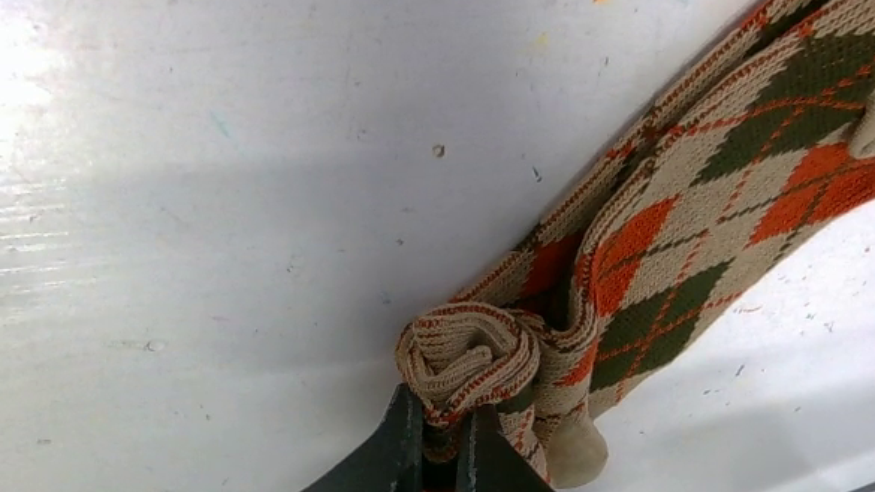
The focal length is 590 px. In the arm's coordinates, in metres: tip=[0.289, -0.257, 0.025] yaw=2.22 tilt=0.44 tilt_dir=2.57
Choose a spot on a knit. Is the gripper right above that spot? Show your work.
Knit: pixel (815, 109)
Spot straight below the gripper: (428, 354)
Offset right in the picture ~ 0.100 m
Offset up in the picture ~ 0.059 m
Picture right, in the arm's axes = (cos(yaw), sin(yaw)) = (cos(2.22), sin(2.22)) = (-0.605, 0.797)
Picture up, in the arm's axes = (-sin(yaw), cos(yaw)) = (-0.797, -0.605)
Move = offset right * picture right + offset up * picture up = 0.100 * (-0.605, 0.797) + 0.059 * (-0.797, -0.605) = (-0.108, 0.044) m
Goal = tip + move = (0.289, -0.257) + (-0.108, 0.044) = (0.181, -0.213) m
Length of the move = sqrt((-0.108)**2 + 0.044**2) = 0.117 m
Lined up (within 0.02 m)? 0.117 >= 0.02, so no
